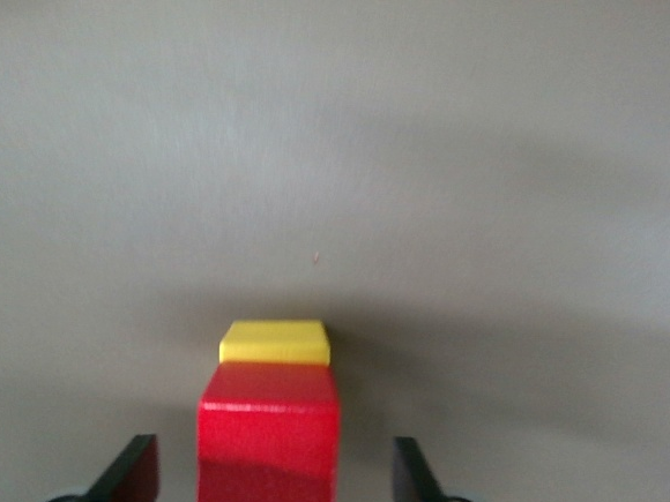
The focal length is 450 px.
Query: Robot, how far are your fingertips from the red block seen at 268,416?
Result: 21 mm
